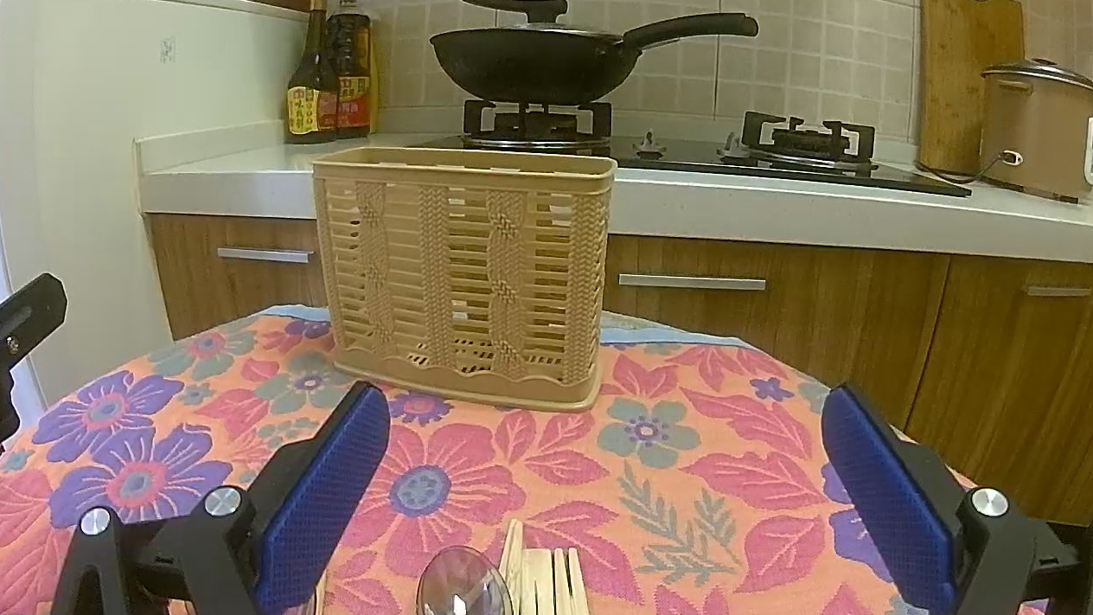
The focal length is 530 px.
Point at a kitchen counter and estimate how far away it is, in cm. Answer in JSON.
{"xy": [786, 201], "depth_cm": 48.5}
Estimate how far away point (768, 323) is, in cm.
53.9
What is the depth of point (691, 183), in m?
0.487
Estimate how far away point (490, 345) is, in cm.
31.3
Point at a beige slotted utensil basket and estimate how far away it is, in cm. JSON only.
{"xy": [463, 265], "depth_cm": 29.8}
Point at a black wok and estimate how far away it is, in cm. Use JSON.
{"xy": [545, 54], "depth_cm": 65.4}
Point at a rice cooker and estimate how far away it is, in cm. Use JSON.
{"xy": [1041, 128], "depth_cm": 70.5}
